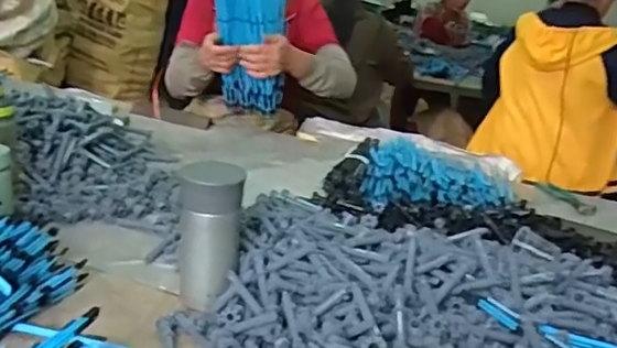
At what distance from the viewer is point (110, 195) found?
3.142 ft

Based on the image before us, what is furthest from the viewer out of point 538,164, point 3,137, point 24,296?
point 538,164

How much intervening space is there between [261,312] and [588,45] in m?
1.524

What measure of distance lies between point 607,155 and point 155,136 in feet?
4.471

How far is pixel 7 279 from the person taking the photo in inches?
26.37

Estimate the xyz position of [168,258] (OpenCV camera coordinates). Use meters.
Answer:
(-0.194, 0.116, 0.865)

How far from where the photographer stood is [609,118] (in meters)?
1.878

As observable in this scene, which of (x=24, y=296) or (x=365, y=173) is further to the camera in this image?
(x=365, y=173)

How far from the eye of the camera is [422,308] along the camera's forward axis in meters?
0.656

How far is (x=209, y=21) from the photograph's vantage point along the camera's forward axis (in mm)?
1755

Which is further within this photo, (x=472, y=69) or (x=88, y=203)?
(x=472, y=69)

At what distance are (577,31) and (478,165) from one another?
690mm

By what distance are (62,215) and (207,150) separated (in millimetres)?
492

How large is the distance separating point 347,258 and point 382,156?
51.2 centimetres

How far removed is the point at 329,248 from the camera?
0.751 m

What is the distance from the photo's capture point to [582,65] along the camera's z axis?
1.830 metres

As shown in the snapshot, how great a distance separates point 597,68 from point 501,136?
0.338m

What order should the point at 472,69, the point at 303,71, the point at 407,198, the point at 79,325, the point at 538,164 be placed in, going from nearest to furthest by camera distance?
the point at 79,325
the point at 407,198
the point at 303,71
the point at 538,164
the point at 472,69

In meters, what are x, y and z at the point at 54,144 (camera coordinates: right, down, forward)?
(-0.422, -0.049, 1.043)

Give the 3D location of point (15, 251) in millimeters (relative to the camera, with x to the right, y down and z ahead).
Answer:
(-327, 87, 702)

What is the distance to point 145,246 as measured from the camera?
874 mm

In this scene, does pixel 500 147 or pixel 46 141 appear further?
pixel 500 147

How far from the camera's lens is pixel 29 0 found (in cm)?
252.8
